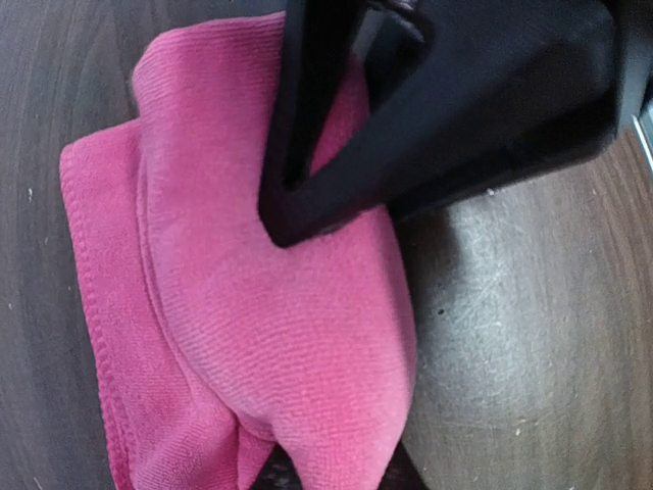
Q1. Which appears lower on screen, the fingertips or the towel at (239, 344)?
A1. the fingertips

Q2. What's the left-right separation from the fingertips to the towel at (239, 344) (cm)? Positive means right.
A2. -2.3

